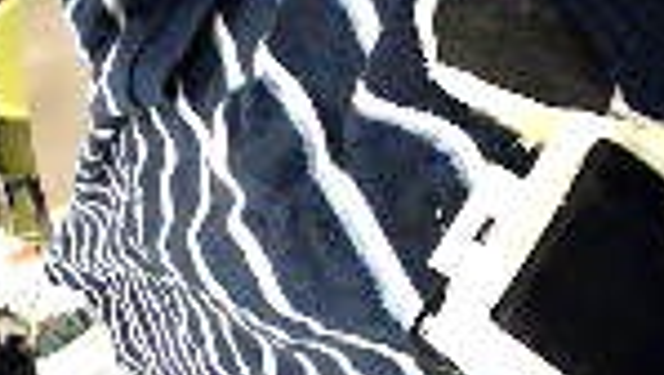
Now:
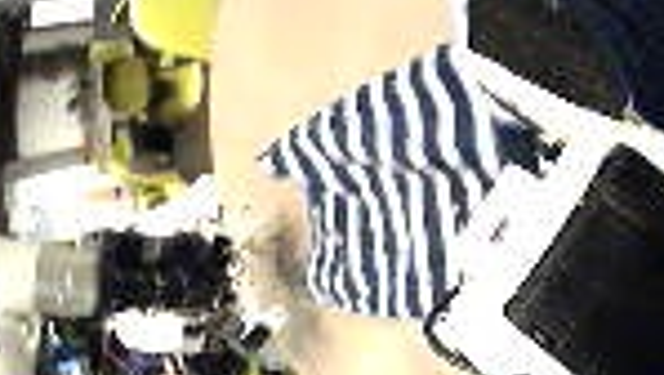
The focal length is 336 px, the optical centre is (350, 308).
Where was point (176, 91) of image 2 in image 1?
hidden
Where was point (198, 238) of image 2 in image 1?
[13, 348]
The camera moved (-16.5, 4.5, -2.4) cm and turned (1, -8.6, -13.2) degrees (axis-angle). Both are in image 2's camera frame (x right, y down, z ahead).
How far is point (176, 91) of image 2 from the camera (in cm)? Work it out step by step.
In image 1: hidden, so can't triangulate
Estimated depth ~ 229.6 cm
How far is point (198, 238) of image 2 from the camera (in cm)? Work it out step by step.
In image 1: (13, 348)
Lens distortion: too large to triangulate
Estimated depth ~ 34.8 cm
